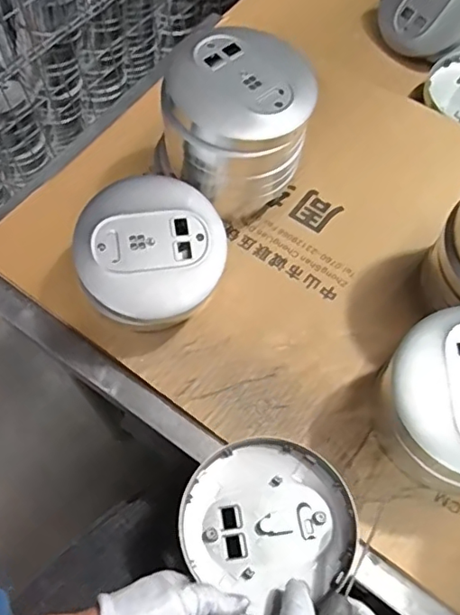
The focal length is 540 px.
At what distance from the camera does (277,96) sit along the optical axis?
482mm

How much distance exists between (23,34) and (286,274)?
3.006 ft

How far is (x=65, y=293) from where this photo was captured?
0.525m

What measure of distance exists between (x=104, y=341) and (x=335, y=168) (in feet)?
1.025

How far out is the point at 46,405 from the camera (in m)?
1.138

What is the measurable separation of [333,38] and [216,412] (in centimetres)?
54.3

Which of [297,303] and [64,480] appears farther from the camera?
[64,480]

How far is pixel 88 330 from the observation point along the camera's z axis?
51.4 cm

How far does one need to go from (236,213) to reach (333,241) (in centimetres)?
10.2

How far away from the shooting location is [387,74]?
723 mm

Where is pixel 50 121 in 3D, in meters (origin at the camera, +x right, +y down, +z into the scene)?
(-0.394, -0.407, 1.207)

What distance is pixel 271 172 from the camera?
1.700ft

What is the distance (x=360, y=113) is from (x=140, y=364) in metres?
0.401

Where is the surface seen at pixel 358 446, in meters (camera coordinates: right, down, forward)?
(0.111, 0.121, 0.471)

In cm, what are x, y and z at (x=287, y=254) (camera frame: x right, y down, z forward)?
(5.7, -5.3, 55.7)

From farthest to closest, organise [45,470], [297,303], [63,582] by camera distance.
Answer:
1. [45,470]
2. [297,303]
3. [63,582]

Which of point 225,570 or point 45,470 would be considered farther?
point 45,470

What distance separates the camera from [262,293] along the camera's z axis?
21.12 inches

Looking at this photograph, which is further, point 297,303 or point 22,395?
point 22,395

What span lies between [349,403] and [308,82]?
0.928ft

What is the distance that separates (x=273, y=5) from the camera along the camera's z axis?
78.0cm

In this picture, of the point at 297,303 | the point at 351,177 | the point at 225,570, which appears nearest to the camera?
the point at 225,570

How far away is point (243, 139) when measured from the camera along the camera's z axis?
47.7cm
